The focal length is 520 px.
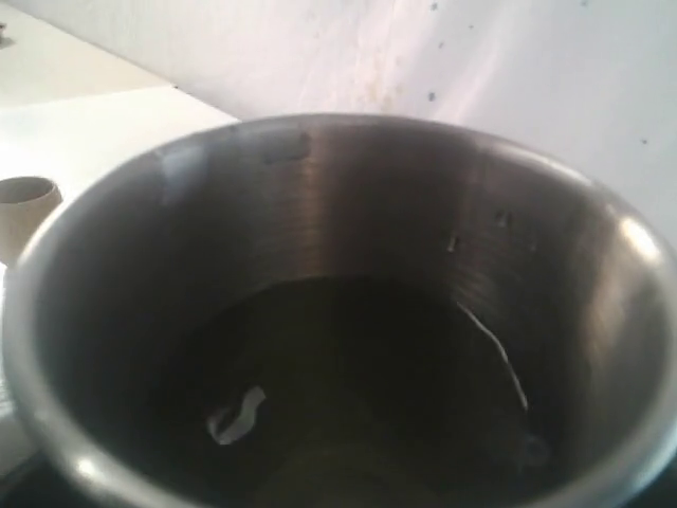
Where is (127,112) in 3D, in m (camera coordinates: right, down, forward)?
(-0.396, -0.223, 0.993)

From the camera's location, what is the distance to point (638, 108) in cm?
50.9

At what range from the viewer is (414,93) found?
726 millimetres

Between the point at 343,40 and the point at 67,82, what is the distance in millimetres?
622

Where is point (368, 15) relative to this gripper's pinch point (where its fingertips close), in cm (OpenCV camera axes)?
(4.4, -34.3, 63.2)

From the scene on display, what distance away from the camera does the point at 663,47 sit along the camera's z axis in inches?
18.79

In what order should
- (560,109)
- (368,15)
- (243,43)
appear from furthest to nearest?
(243,43)
(368,15)
(560,109)

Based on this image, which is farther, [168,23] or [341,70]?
[168,23]

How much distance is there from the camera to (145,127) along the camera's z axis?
0.942 meters

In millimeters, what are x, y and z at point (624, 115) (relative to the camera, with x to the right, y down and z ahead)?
(284, -113, 520)

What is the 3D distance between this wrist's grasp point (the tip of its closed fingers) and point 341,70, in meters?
0.769

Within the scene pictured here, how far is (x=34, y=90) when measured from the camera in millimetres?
1024

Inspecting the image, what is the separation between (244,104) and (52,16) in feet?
2.385

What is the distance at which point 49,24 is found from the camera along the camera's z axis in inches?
55.60

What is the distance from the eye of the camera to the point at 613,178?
0.545 meters

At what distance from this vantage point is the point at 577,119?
0.558 m

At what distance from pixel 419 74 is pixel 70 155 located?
0.551m

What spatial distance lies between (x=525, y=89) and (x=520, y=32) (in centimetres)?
6.2

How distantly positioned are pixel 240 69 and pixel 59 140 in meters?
0.336

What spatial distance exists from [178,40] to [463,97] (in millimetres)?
668

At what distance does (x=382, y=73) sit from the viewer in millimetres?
765

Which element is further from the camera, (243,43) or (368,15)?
(243,43)

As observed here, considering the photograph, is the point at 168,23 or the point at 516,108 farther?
the point at 168,23

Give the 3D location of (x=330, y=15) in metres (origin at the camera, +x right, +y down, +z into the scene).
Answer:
(-0.010, -0.334, 0.812)

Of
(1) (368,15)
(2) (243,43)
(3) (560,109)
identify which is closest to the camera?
(3) (560,109)

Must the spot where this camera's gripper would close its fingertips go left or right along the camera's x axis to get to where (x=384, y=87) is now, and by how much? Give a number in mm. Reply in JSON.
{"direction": "right", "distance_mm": 68}
